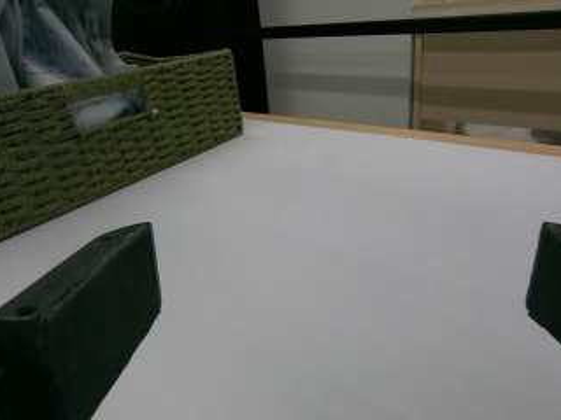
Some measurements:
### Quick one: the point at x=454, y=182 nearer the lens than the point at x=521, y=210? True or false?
False.

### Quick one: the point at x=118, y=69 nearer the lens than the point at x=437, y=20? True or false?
True.

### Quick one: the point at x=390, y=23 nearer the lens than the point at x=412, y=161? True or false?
False.

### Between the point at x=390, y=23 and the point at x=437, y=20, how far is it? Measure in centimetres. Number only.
14.1

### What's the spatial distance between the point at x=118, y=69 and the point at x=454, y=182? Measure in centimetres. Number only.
39.0

